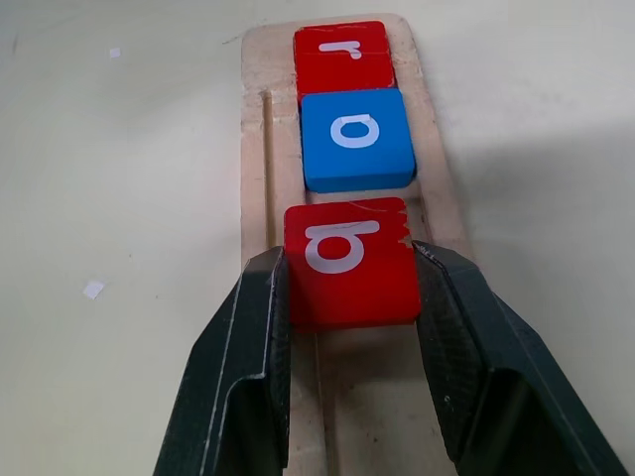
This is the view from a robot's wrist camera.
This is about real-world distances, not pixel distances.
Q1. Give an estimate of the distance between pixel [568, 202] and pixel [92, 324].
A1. Measured point to point, pixel [568, 202] and pixel [92, 324] are 13.8 cm apart.

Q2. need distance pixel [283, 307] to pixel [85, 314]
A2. Measured point to point, pixel [283, 307] and pixel [85, 314] are 6.4 cm apart.

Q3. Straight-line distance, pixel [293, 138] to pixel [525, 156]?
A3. The segment joining pixel [293, 138] and pixel [525, 156] has a length of 7.2 cm.

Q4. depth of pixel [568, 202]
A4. Along the camera's viewing axis, pixel [568, 202] is 11.1 cm out.

